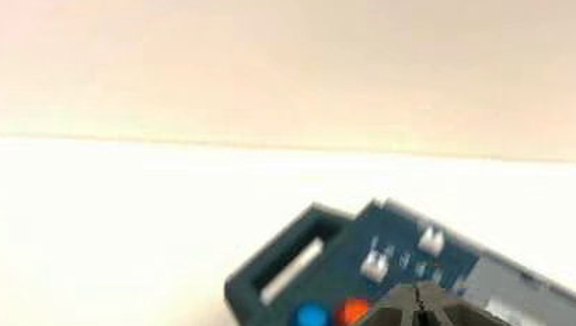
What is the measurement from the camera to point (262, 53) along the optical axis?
0.657 metres

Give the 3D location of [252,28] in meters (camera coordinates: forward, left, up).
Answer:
(0.640, 0.033, 0.136)

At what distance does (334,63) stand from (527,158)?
28.7cm

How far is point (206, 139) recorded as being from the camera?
72.1 centimetres

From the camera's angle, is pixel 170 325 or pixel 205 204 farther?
pixel 205 204

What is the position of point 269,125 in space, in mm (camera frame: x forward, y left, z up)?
(712, 18, 43)

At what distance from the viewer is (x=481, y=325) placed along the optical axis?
10.2 centimetres

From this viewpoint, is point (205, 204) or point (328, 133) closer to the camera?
point (205, 204)

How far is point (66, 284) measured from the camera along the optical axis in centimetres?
55.5

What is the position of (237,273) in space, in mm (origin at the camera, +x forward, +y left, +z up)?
(466, 37, -84)

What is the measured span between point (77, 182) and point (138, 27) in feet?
0.559

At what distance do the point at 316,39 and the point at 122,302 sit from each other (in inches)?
12.67

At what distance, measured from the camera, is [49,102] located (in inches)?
27.19

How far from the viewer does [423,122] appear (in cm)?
71.3

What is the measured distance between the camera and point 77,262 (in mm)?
577

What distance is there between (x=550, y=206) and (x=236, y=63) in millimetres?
397

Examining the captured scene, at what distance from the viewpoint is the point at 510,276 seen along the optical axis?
0.482 metres

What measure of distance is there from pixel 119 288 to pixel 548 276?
42.2 cm

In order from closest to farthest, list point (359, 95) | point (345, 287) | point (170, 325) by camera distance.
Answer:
point (345, 287) → point (170, 325) → point (359, 95)

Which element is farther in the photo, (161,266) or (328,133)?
(328,133)

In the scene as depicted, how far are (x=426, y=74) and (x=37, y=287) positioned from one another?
1.447 feet

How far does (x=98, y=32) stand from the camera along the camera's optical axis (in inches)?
25.31

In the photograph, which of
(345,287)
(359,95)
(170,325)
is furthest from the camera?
(359,95)
